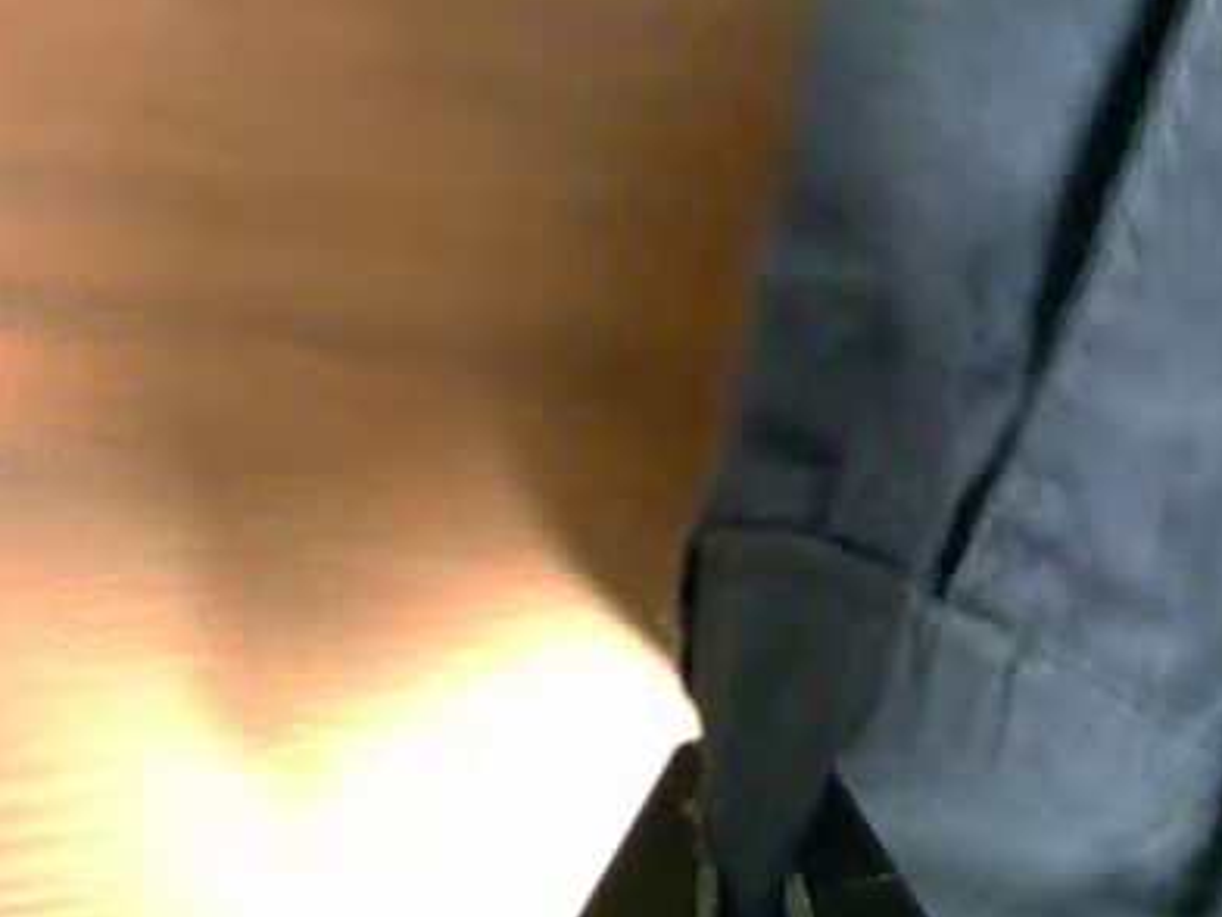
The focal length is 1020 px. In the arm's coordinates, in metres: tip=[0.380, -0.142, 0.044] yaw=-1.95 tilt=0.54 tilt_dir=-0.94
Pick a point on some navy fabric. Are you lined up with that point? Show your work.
Navy fabric: pixel (1217, 556)
Where the gripper would land: (626, 662)
Gap right in the picture ≈ 0.117 m
Gap up in the picture ≈ 0.011 m
Picture right, in the arm's axes = (cos(yaw), sin(yaw)) = (cos(-1.95), sin(-1.95)) = (-0.370, -0.929)
Picture up, in the arm's axes = (-sin(yaw), cos(yaw)) = (0.929, -0.370)
Move = gap right × picture right + gap up × picture up = 0.117 × (-0.370, -0.929) + 0.011 × (0.929, -0.370) = (-0.033, -0.113) m
Goal = tip + move = (0.380, -0.142) + (-0.033, -0.113) = (0.347, -0.255) m
Length of the move = √((-0.033)² + (-0.113)²) = 0.118 m
Lined up (within 0.02 m)? 0.118 ≥ 0.02, so no
